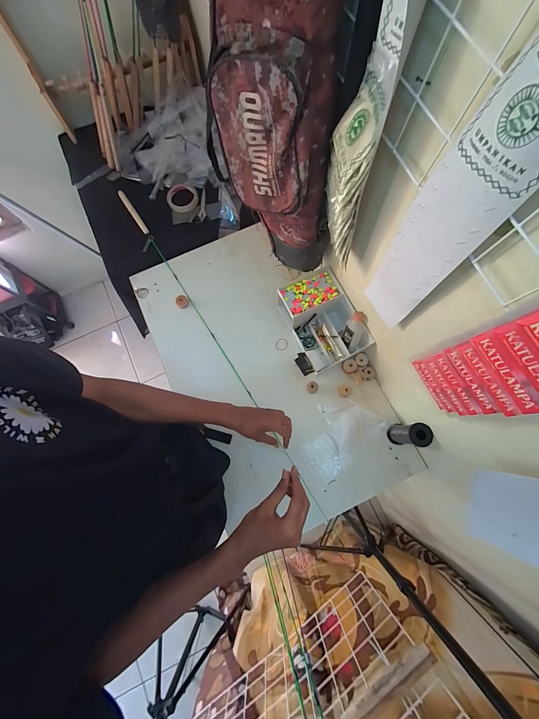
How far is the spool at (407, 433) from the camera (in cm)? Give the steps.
Edge pixels: (387, 431), (434, 437)
Real size ~ 10.9 cm
Size in pixels = sqrt((434 - 387)**2 + (437 - 431)**2) = 47 px
Focal length ~ 270 px
Depth = focal length * real size / size in pixels = 270 * 10.9 / 47 = 62.6 cm
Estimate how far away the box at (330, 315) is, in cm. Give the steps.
Edge pixels: (303, 277), (340, 364)
Real size ~ 24.4 cm
Size in pixels = sqrt((340 - 303)**2 + (364 - 277)**2) = 95 px
Depth = focal length * real size / size in pixels = 270 * 24.4 / 95 = 69.3 cm
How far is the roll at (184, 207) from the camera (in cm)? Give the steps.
Edge pixels: (166, 198), (198, 198)
Real size ~ 10.2 cm
Size in pixels = 198 - 166 = 32 px
Depth = focal length * real size / size in pixels = 270 * 10.2 / 32 = 86.1 cm
